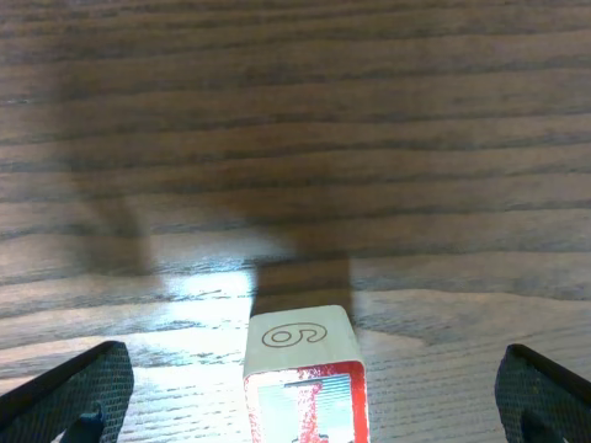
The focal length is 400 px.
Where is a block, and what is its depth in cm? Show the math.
Position in the image: (305, 395)
Edge pixels: (244, 380), (364, 373)
Apparent size = sqrt((364 - 244)^2 + (380 - 373)^2) = 120 px
Actual size ≈ 2.9 cm
Depth = focal length * actual size / apparent size = 400 * 2.9 / 120 = 9.7 cm
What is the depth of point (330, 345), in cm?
10.3
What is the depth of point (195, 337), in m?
0.125
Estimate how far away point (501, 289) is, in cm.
13.0
